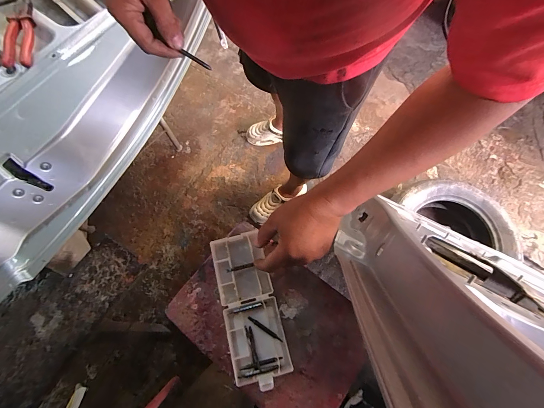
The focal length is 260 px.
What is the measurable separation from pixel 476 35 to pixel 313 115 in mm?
395

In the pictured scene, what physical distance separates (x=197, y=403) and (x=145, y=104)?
0.688 meters

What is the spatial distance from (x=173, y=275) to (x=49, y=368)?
0.503m

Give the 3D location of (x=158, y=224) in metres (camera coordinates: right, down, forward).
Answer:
(-0.521, 0.093, 1.221)

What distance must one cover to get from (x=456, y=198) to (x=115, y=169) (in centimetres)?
124.4

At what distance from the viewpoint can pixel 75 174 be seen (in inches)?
19.40

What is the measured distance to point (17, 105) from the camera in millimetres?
468

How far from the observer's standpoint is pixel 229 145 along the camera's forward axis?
1.353 meters

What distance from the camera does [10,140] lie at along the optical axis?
443 mm

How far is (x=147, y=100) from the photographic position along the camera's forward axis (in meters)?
0.582

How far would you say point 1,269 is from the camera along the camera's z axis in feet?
1.457

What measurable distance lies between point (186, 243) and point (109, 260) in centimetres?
42.8

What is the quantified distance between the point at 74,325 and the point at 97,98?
619mm

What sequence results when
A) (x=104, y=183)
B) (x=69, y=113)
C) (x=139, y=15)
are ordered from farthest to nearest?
(x=104, y=183) > (x=69, y=113) > (x=139, y=15)

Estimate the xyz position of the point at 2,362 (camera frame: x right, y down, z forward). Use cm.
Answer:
(-70.7, 41.6, 69.6)

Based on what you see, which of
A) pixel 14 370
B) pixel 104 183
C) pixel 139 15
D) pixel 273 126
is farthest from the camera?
pixel 273 126

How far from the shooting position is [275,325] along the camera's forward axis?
42.5 cm

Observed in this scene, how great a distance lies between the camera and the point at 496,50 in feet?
0.688

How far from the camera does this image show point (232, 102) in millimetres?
1433

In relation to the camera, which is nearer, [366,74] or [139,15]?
[139,15]

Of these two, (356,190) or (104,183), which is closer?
(356,190)

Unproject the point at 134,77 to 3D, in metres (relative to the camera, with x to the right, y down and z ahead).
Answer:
(-0.283, -0.261, 0.544)
